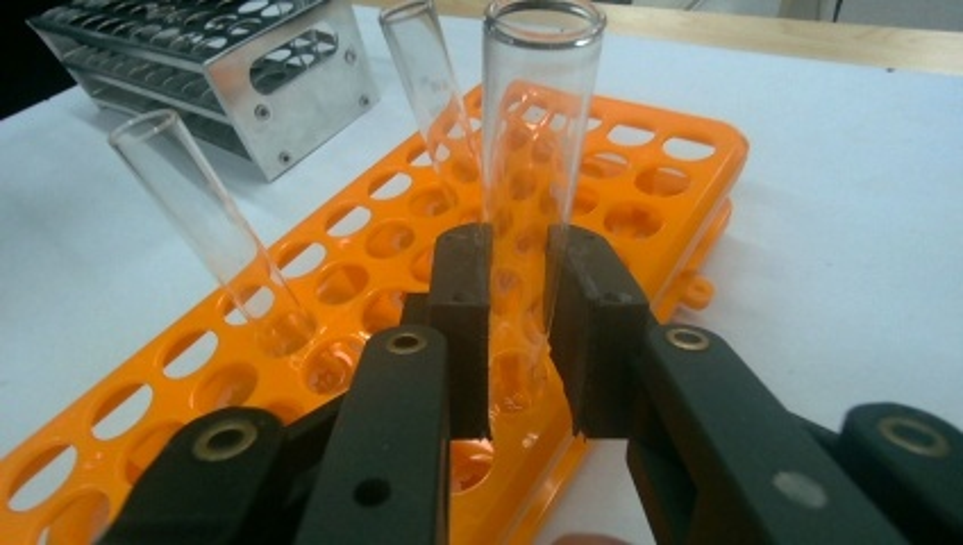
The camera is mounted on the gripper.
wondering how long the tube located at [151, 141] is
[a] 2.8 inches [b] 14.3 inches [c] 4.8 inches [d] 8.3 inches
a

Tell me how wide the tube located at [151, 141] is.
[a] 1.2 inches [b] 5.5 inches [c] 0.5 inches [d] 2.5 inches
c

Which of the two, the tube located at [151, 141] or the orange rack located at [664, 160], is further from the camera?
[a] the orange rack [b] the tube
a

